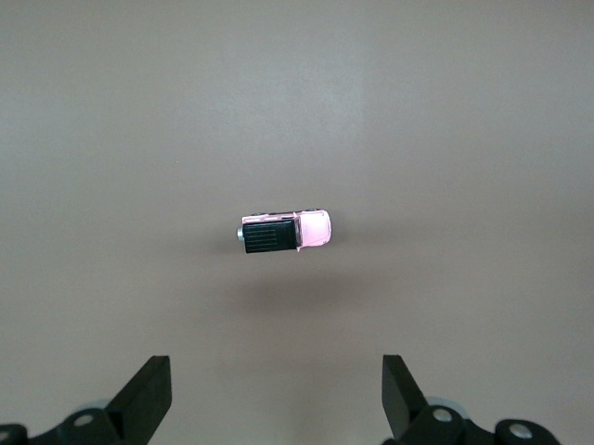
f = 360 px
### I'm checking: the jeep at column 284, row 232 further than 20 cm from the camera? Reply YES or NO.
YES.

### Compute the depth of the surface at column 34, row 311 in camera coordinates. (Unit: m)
Looks like 0.565 m.

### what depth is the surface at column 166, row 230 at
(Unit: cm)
I'd estimate 54.3 cm.

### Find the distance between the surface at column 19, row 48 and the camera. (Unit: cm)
49.8 cm or so.

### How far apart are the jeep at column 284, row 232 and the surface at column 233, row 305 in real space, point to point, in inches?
Just about 6.4 in.

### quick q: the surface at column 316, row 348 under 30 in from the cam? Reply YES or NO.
YES.

